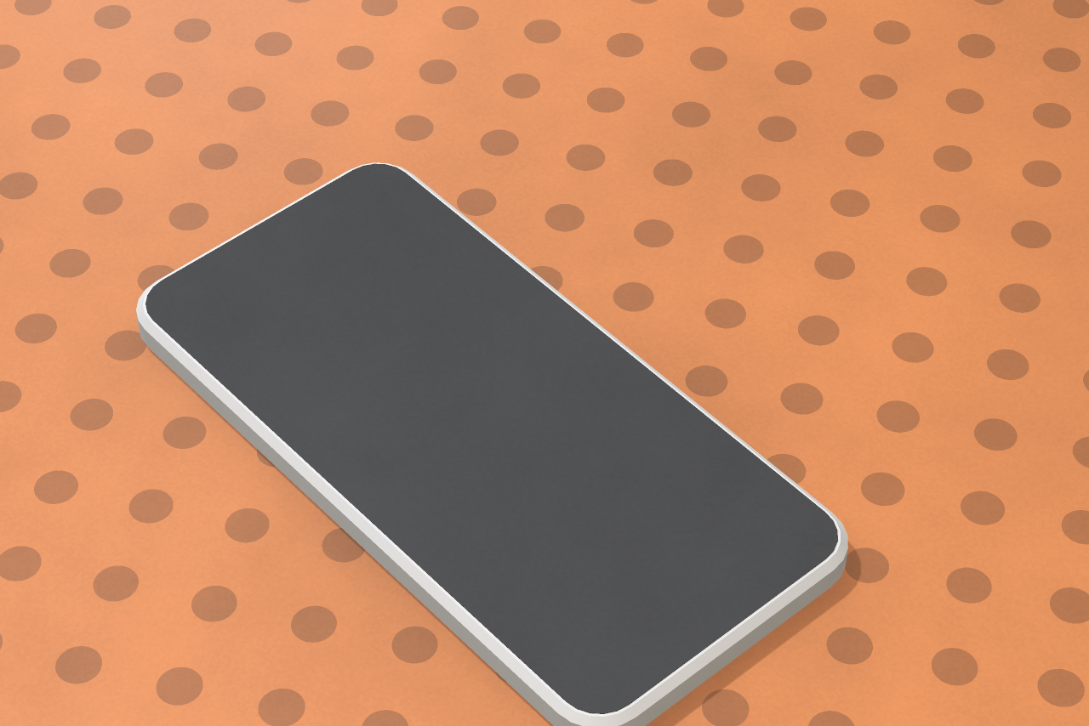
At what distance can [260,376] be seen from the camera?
1.702ft

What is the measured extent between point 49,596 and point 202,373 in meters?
0.06

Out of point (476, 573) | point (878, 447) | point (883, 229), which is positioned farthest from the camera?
point (883, 229)

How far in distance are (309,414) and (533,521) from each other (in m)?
0.05

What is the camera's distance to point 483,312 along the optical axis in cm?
53.1

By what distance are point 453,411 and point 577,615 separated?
0.180ft

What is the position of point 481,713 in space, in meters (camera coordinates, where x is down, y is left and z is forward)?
(0.063, 0.011, 0.474)

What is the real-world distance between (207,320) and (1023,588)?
169 mm

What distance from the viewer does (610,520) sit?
494mm

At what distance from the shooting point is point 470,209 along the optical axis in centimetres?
56.3

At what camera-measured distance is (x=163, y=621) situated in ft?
1.60

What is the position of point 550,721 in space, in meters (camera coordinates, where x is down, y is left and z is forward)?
(0.064, -0.001, 0.471)

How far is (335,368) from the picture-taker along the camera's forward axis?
52.0 cm

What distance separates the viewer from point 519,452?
506mm

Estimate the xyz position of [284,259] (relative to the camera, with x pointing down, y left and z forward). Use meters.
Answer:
(-0.021, 0.053, 0.541)

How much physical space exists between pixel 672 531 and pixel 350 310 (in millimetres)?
85

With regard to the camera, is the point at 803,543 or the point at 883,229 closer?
the point at 803,543

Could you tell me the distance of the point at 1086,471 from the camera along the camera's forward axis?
514 millimetres

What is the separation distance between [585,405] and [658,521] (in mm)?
32

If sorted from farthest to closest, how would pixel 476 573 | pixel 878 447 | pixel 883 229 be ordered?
1. pixel 883 229
2. pixel 878 447
3. pixel 476 573

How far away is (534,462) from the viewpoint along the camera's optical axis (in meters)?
0.50

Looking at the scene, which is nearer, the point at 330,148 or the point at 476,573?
the point at 476,573
